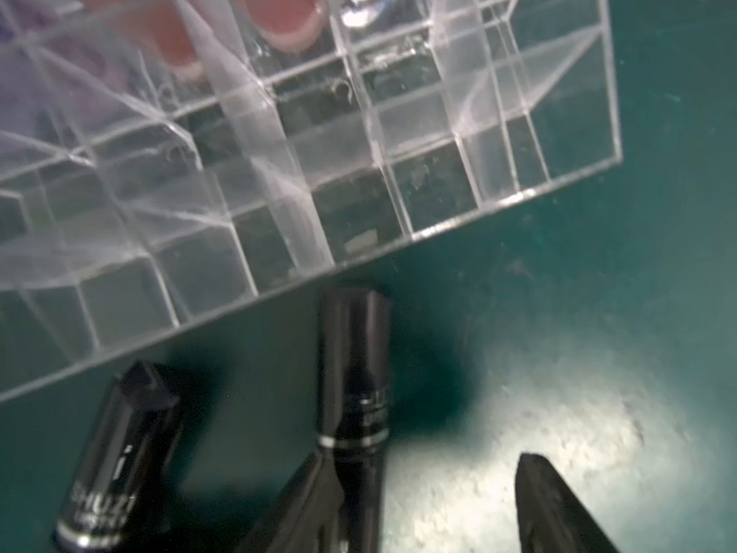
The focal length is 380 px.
The gap between the jaw tips and the slimmest black lipstick at <115, 490> is about 0.078 m.
The gap between the jaw tips and the organizer at <70, 252> is about 0.115 m.
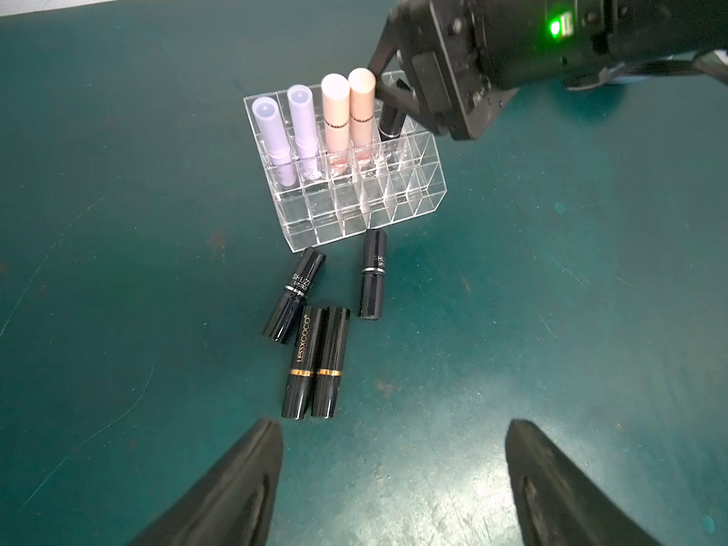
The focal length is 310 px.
The gap between the jaw tips and the lipstick at <376, 237> is about 0.195 m.
The gap between the jaw tips and the black tube at <291, 300> is about 0.175 m.
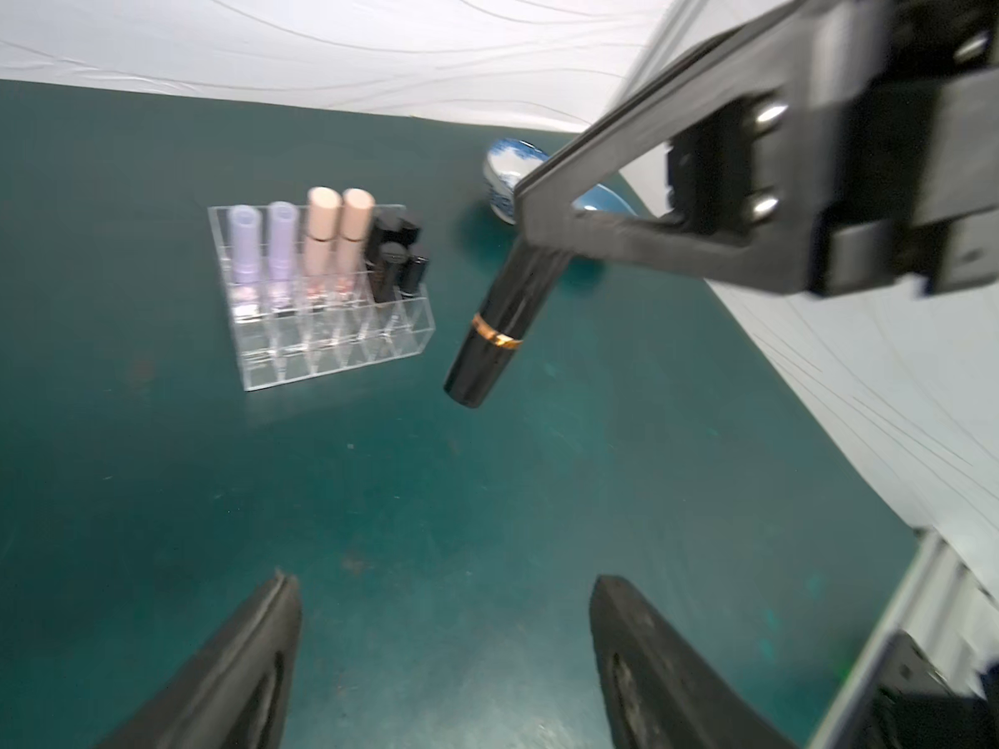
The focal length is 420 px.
The gap between the jaw tips and the organizer at <326, 344> is about 0.264 m.
